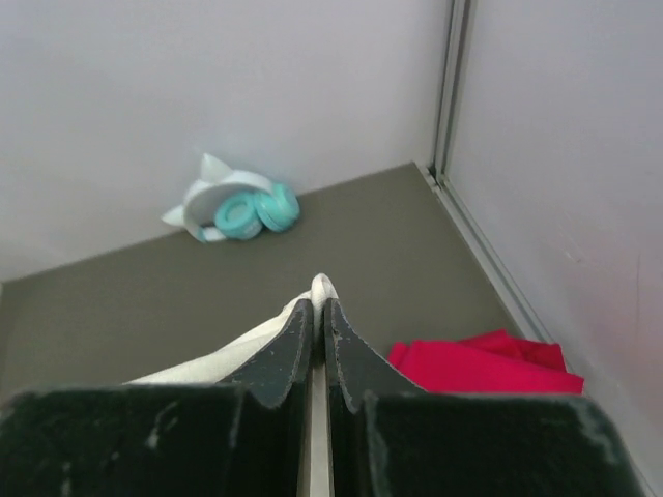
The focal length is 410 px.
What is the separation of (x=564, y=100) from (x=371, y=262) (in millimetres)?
353

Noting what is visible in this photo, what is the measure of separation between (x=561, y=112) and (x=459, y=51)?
218 mm

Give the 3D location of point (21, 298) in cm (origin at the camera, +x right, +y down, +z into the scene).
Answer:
(-55.5, 8.4, 71.8)

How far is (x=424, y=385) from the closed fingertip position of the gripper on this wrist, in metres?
0.403

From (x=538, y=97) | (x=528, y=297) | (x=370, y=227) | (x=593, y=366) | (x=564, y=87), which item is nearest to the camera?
(x=564, y=87)

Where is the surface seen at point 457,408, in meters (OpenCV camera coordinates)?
(0.010, 0.013, 0.033)

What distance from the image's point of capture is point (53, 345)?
65.6 cm

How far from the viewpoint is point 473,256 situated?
66.9cm

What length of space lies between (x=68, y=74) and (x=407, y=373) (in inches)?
22.46

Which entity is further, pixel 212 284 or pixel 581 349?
pixel 212 284

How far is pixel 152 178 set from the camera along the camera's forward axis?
25.98 inches

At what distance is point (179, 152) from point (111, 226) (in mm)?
202

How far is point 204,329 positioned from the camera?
639 mm

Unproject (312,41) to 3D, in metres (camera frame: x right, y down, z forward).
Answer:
(-0.026, -0.291, 0.559)

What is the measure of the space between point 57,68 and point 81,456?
615 millimetres

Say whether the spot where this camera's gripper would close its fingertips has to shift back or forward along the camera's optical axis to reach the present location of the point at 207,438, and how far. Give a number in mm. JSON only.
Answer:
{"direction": "back", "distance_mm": 118}

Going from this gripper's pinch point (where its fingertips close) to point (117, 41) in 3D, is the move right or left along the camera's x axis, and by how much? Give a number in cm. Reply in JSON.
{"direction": "left", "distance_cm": 25.8}

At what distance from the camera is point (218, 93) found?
580 mm

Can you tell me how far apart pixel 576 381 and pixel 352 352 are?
511mm

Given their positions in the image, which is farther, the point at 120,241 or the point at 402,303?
the point at 120,241

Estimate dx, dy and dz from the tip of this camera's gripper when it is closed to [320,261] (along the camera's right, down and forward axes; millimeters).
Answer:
(-14, -4, 541)

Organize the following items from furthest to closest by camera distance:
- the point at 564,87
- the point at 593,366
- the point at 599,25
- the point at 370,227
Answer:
the point at 370,227, the point at 593,366, the point at 564,87, the point at 599,25

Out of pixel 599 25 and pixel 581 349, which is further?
pixel 581 349

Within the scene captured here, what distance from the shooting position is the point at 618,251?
1.420ft

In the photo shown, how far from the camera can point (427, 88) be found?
2.205 feet

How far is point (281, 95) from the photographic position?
2.003 ft

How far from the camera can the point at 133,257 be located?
74.1cm
